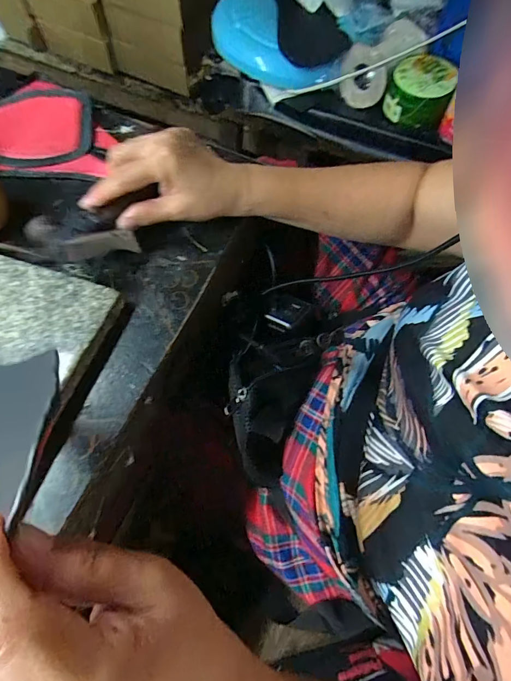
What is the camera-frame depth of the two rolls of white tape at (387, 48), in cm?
61.0
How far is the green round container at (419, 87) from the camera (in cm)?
59.3
